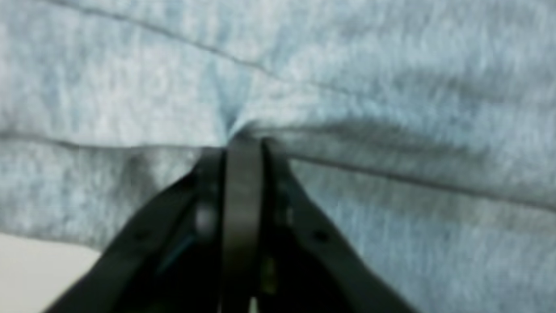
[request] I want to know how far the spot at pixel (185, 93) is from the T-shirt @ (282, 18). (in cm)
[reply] 3.6 centimeters
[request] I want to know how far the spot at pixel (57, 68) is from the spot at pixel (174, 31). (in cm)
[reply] 3.4 centimeters
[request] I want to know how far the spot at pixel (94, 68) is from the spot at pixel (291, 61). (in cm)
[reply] 5.5 centimeters
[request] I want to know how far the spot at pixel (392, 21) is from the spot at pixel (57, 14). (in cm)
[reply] 9.4 centimeters
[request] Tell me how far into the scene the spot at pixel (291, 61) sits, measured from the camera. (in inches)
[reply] 5.0 inches
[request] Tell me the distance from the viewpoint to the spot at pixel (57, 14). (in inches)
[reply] 4.6 inches
